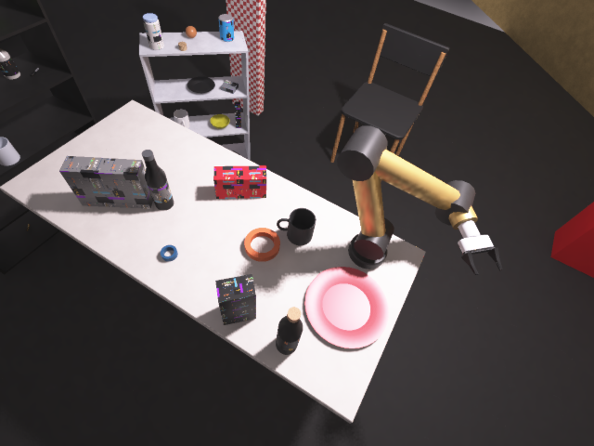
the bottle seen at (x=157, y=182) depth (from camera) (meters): 1.044
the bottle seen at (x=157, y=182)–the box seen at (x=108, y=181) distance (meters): 0.145
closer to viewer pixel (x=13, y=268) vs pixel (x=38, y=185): pixel (x=38, y=185)
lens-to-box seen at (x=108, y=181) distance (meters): 1.040
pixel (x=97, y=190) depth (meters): 1.071
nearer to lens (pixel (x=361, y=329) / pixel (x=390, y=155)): pixel (x=390, y=155)
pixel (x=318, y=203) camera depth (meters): 1.233
